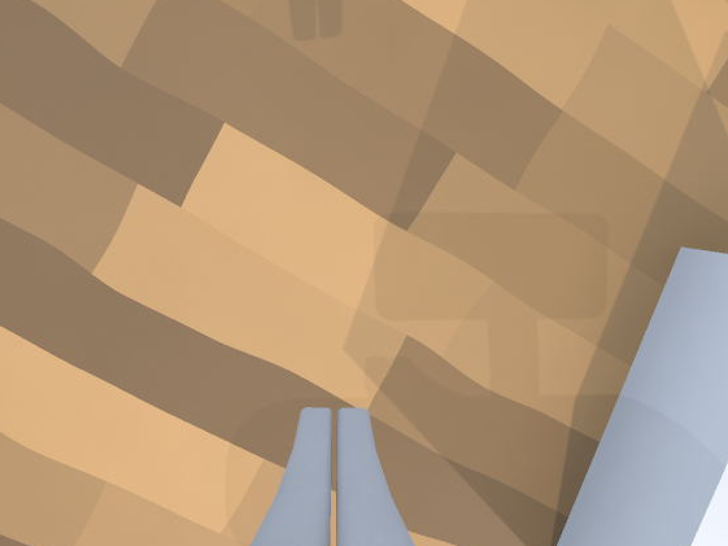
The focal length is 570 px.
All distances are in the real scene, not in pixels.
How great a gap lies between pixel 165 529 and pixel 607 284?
17.0cm

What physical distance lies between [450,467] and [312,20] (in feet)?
0.500

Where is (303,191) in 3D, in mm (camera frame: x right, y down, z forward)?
(-19, -25, 175)

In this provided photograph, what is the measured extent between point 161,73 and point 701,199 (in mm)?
180

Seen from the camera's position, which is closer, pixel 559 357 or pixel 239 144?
pixel 239 144

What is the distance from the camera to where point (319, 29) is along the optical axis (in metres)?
0.169

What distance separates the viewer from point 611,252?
7.67 inches

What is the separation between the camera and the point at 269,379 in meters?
0.183

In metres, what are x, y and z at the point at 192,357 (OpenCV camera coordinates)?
(-0.054, 0.027, 0.178)

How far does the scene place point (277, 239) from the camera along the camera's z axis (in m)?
0.176

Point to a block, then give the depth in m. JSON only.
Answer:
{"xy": [679, 444], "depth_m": 0.173}

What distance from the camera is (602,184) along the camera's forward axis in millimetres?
191

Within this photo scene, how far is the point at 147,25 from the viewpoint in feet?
0.529

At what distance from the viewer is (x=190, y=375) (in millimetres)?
178

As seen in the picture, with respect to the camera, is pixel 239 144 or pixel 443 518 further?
pixel 443 518

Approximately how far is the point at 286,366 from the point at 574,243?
0.104 meters

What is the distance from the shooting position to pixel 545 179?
18.7 centimetres
